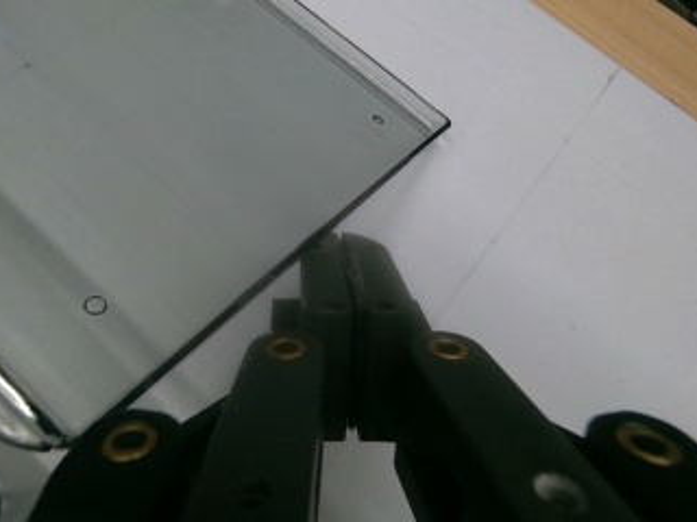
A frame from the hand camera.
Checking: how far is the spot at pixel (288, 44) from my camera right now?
About 141 millimeters
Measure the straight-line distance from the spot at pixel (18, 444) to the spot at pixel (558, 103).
About 173 millimeters
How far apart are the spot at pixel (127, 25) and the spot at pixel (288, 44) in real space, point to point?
About 46 millimeters
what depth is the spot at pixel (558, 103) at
About 163 millimeters
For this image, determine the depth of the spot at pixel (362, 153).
About 133 millimeters
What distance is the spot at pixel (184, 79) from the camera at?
About 126 millimeters
